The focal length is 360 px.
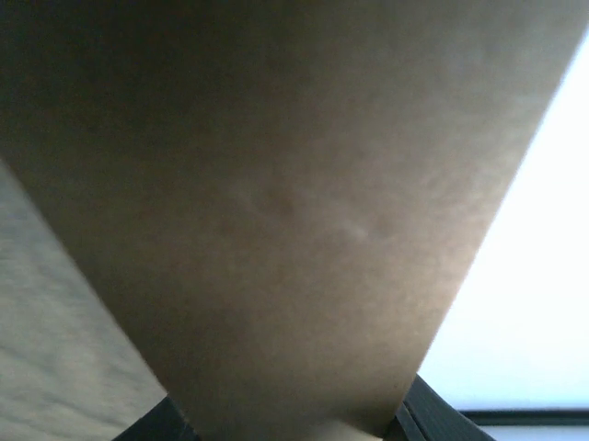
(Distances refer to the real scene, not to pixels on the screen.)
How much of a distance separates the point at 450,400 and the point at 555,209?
0.609 meters

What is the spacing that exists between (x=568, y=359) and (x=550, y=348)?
0.177 feet

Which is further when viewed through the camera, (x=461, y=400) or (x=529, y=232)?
(x=461, y=400)

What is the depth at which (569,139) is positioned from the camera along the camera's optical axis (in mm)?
473

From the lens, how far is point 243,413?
0.175 ft

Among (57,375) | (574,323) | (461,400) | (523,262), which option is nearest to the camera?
(57,375)

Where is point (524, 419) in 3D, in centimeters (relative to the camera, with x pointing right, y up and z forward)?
(54.6, -47.4, 86.1)

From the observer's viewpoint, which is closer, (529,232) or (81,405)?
(81,405)

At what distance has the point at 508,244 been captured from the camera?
0.597m

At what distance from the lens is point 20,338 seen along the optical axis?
24.8cm

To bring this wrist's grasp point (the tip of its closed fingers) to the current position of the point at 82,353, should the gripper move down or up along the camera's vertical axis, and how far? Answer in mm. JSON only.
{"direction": "down", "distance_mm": 70}

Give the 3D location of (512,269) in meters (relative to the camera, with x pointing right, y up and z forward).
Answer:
(0.375, -0.081, 0.627)

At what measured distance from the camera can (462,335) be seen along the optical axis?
0.758m

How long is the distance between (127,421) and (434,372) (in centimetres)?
74.7

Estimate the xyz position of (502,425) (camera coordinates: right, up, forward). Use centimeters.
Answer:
(50.5, -50.2, 88.3)

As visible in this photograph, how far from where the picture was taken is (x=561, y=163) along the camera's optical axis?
49.5cm

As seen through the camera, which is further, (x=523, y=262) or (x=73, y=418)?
(x=523, y=262)

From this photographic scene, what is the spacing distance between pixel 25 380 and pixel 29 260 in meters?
0.084

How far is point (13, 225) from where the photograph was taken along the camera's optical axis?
0.845 feet

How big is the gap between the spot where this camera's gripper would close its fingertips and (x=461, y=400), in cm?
100.5

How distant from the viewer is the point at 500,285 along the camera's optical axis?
65.3cm

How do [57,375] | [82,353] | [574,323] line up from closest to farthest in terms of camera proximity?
[57,375] → [82,353] → [574,323]

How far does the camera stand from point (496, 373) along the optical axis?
81.5 centimetres

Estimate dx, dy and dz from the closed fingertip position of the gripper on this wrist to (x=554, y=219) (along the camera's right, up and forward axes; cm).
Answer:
(39.6, 4.2, 45.7)

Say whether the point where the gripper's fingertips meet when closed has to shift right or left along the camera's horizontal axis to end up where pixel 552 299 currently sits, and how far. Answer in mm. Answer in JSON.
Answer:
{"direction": "right", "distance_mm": 463}

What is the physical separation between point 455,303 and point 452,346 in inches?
5.67

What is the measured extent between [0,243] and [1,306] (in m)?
0.043
